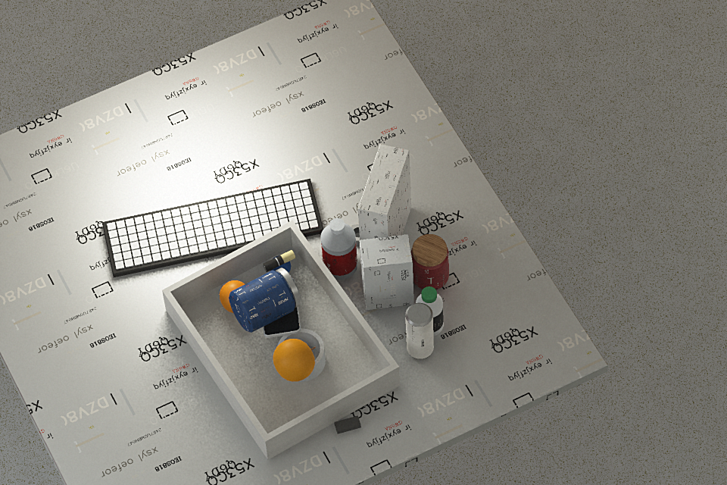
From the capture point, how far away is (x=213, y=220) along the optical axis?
17.205 feet

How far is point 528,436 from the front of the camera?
572.2 cm

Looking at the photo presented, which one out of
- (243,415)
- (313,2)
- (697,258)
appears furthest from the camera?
(697,258)

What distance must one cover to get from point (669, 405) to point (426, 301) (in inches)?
37.66

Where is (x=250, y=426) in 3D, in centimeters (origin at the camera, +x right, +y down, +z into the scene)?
(-21.7, 35.2, 496.2)

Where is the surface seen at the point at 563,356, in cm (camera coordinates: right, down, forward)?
(39.1, 22.3, 506.7)

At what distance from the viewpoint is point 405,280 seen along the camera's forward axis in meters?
5.059

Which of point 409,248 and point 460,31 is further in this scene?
point 460,31

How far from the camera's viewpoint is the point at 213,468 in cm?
496.2

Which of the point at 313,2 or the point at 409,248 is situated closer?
the point at 409,248

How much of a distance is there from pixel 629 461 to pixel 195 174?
1.172 metres

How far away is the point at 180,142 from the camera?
17.619ft

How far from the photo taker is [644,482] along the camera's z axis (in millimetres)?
5652

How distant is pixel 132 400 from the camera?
5.048 m

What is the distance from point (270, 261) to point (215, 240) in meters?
0.151

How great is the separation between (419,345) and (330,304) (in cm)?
22.6

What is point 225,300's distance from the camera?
5.100m

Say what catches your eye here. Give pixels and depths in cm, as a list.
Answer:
- battery (279, 261): 513.4 cm
